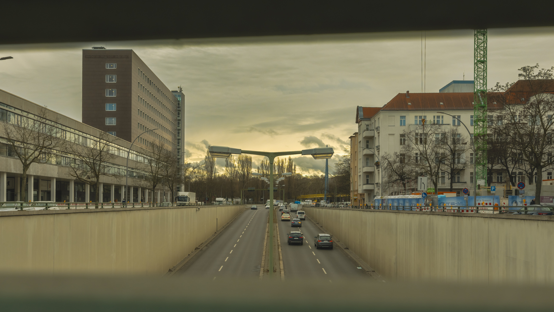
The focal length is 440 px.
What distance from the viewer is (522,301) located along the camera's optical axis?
2.19 metres

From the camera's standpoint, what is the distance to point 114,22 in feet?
9.87

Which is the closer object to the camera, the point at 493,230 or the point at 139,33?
the point at 139,33

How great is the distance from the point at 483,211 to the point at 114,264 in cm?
2105

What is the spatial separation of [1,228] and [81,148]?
42300mm

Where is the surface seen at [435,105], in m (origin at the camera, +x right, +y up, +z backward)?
(24.70, 7.87, -68.75)

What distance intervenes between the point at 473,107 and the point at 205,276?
59479mm

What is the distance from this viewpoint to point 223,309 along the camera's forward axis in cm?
225

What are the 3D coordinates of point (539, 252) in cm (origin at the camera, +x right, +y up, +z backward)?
(770, -283, -1298)

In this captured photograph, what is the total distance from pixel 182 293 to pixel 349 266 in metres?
34.9

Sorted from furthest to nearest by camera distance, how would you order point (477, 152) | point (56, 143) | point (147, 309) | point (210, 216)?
point (210, 216), point (477, 152), point (56, 143), point (147, 309)

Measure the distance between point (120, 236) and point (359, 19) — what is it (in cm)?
2265

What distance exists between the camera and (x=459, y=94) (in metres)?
69.8

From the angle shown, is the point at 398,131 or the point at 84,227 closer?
the point at 84,227

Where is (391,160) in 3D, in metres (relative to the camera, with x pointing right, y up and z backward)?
(15.88, -0.62, -61.53)

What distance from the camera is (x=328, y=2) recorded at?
110 inches

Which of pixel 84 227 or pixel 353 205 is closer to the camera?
pixel 84 227

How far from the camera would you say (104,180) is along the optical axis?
6044 centimetres

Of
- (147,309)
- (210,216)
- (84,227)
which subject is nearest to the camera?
(147,309)

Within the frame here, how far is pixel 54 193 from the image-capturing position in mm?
48406

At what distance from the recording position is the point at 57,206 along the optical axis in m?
19.2

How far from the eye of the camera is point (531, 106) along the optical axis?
102 ft

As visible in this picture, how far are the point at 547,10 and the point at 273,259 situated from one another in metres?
36.1
